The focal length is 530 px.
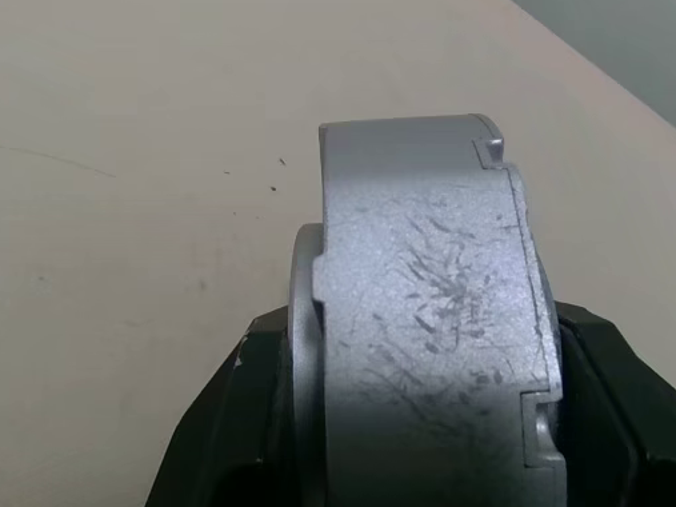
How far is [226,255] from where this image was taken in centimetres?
14.1

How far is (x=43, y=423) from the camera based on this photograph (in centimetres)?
9.8

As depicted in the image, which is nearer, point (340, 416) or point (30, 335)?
point (340, 416)

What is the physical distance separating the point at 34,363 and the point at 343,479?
7.2 centimetres

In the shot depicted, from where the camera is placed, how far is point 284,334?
8.2cm

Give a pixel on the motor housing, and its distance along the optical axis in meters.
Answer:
(439, 336), 0.068 meters

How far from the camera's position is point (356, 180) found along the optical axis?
81 millimetres

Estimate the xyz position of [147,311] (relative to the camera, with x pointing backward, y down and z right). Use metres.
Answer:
(-0.121, 0.013, -0.043)

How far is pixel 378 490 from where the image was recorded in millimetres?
64

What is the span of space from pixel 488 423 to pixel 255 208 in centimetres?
10.6

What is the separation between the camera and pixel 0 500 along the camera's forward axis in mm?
89

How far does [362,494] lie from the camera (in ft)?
0.209

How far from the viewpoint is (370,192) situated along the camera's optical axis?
8.0 cm

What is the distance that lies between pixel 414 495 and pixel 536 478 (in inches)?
0.61

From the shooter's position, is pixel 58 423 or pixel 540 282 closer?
pixel 540 282

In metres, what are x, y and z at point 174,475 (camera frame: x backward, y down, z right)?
(-0.063, 0.027, -0.020)

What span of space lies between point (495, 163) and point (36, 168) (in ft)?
0.355

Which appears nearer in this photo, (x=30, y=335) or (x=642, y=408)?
(x=642, y=408)
